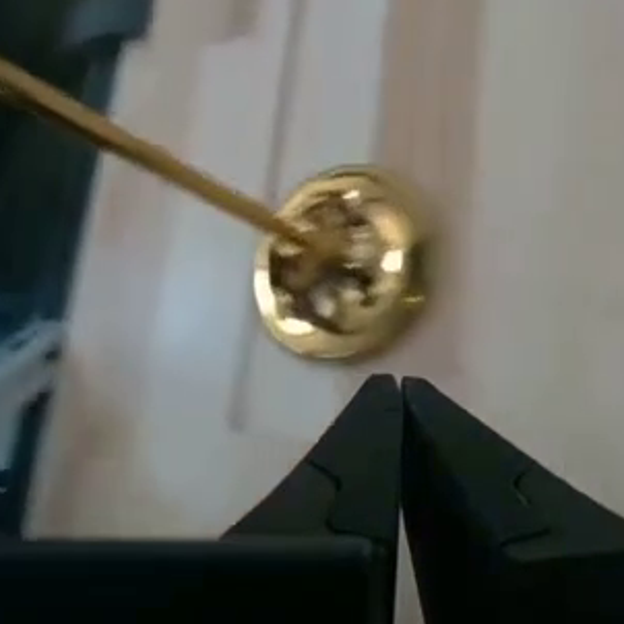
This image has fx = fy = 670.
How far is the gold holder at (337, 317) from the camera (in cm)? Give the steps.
Actual size ≈ 6.6 cm
Edges: (340, 168), (340, 358)
Size in the image = 358 - 168 = 190 px
Distance = focal length × actual size / size in the image = 670 × 6.6 / 190 = 23.3 cm
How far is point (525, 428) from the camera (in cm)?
18.3
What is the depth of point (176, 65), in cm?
29.6
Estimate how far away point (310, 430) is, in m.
0.22
